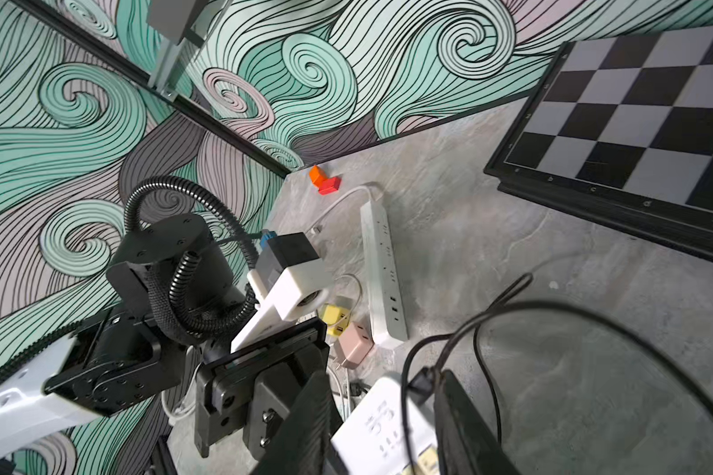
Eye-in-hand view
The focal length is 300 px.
[INFO] remaining gripper advance to the plug at 421,381: 4.2 cm
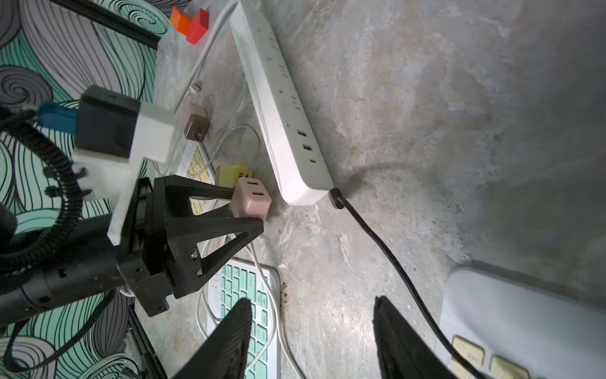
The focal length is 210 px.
[INFO] remaining gripper advance to the pink adapter at 251,199: 12.1 cm
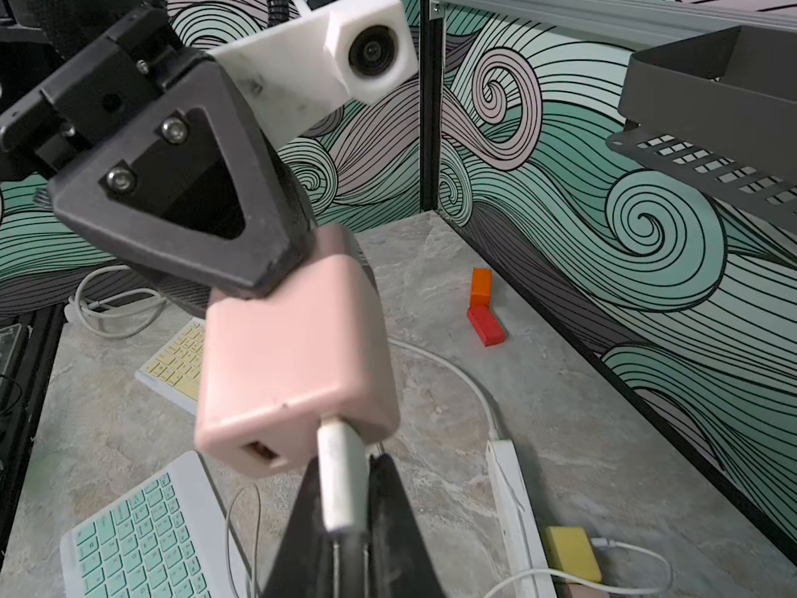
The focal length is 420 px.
[INFO] remaining gripper advance to the yellow charger at 573,554: 15.9 cm
